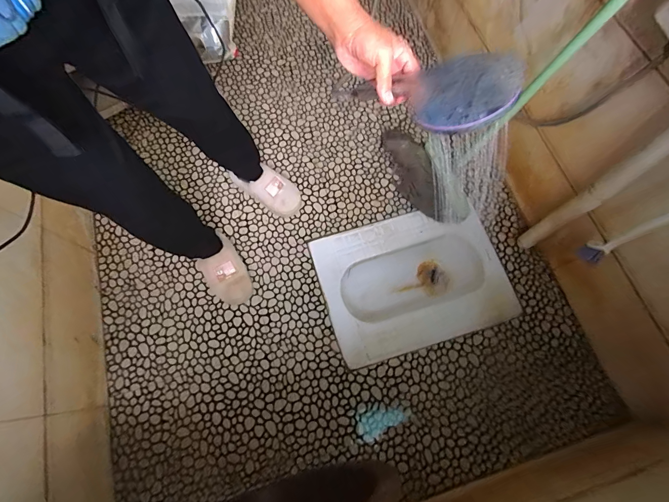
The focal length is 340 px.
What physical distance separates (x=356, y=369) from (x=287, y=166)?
70.6cm

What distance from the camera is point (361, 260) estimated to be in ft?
3.54

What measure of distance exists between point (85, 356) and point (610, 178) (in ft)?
4.51

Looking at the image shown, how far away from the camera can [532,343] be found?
3.298ft

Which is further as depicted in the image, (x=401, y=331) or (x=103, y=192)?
(x=401, y=331)

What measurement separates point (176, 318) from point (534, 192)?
1.15 m

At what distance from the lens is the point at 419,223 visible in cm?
111.8

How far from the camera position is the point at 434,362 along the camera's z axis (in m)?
0.98

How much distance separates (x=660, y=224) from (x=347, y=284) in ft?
2.62

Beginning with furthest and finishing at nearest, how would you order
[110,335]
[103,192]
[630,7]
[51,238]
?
[110,335] → [51,238] → [630,7] → [103,192]

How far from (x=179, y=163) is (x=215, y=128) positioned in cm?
63.8

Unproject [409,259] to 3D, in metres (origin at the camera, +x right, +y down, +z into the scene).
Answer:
(0.256, 0.030, 1.145)

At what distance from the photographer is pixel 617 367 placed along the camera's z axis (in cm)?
95.6

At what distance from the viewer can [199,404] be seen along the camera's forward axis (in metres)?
0.92

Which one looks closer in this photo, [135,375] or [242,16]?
[135,375]

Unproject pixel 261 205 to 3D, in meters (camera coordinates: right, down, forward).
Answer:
(-0.246, -0.154, 1.131)

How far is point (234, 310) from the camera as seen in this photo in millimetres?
1011

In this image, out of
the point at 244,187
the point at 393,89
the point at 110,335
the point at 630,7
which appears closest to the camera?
the point at 393,89

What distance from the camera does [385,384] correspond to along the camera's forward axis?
956 millimetres

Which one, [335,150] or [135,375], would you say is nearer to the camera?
[135,375]

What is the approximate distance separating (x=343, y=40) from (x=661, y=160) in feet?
2.21

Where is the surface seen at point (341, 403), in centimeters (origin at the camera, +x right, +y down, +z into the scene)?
(2.0, 42.3, 93.5)

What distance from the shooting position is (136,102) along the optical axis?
1.856ft
